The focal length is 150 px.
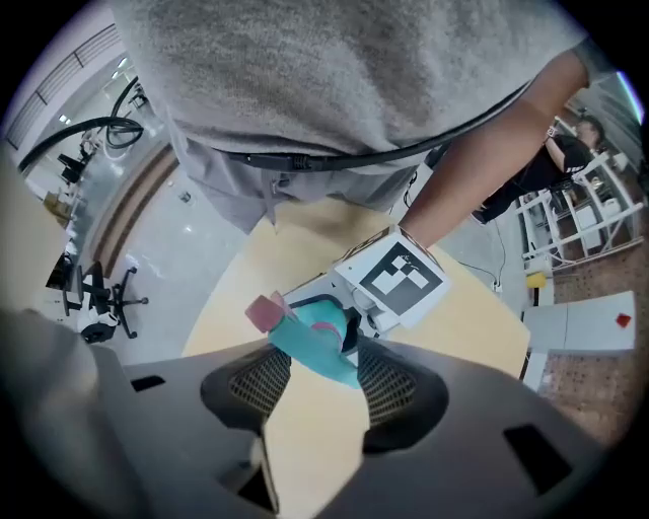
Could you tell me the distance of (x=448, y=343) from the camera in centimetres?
27.2

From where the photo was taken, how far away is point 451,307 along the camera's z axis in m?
0.29

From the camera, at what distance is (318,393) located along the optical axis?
246mm

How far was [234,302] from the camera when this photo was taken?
315 mm

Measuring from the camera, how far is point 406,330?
0.936ft

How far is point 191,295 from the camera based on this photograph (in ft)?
4.33

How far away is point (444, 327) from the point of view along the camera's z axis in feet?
0.92

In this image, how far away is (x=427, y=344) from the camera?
0.898 feet
